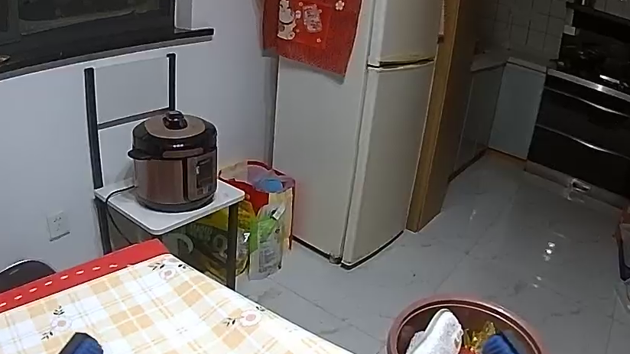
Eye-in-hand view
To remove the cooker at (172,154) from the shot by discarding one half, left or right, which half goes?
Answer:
Left.
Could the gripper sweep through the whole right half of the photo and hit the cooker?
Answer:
No.
